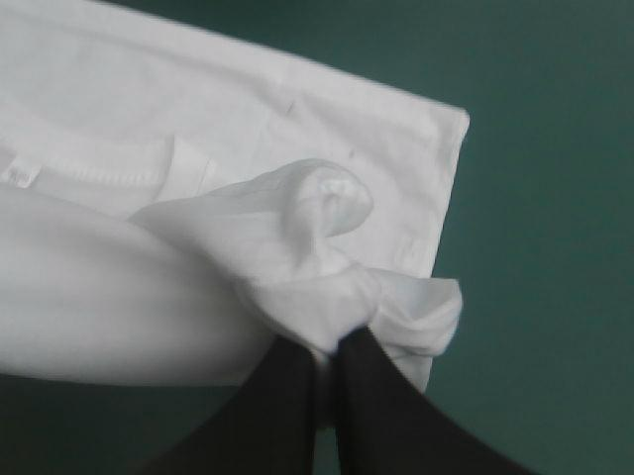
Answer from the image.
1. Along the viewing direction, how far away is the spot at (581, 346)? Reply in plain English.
It's roughly 30.1 cm from the lens.
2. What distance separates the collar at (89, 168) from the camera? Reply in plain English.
Approximately 28.7 cm.
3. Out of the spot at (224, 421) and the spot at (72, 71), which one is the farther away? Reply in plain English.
The spot at (72, 71) is further.
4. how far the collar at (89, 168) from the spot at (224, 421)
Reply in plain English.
Roughly 25.0 cm in a straight line.
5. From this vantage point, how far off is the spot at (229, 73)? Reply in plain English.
Around 31.6 cm.
